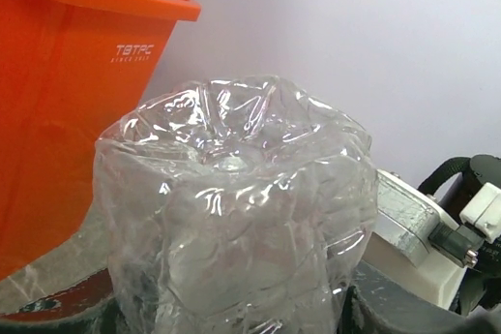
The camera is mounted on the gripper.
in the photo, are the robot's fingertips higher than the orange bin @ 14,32 no
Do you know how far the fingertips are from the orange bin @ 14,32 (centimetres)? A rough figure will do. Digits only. 29
